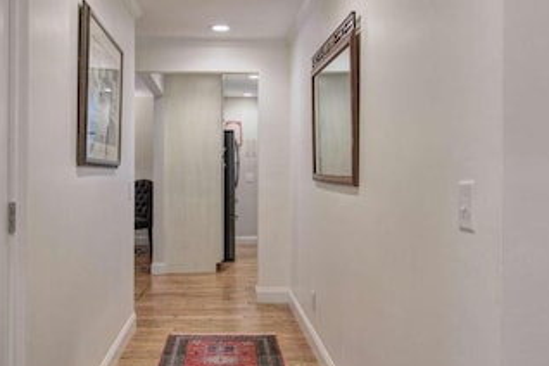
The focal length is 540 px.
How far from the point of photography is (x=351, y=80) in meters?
2.65

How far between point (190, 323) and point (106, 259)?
1439 mm

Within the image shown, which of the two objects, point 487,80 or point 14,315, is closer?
point 487,80

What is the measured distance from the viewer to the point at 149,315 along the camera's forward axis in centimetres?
453

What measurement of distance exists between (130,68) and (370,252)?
2325mm

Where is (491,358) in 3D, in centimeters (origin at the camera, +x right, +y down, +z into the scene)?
(52, 42, 135)

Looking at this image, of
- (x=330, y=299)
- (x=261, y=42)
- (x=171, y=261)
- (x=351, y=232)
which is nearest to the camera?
(x=351, y=232)

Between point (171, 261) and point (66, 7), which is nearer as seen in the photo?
point (66, 7)

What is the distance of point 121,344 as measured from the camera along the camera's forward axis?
355cm

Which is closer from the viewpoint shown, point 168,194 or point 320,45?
point 320,45

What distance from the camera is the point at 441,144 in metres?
1.64

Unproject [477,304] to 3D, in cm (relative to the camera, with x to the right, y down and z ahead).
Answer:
(52, 31, 142)

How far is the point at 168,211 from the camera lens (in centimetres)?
639

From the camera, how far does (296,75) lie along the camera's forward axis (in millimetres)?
4641

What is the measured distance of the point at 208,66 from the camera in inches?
195

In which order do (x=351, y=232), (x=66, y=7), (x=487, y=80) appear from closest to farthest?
(x=487, y=80), (x=66, y=7), (x=351, y=232)

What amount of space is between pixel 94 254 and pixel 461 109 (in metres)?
2.01

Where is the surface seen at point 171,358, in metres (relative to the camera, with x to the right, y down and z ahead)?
(-0.67, 1.14, 3.49)

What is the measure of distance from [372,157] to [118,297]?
2.02 meters

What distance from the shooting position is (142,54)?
4885 millimetres

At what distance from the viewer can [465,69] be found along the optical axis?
1477 mm

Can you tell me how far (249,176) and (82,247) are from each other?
644cm

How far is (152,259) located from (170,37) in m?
2.77
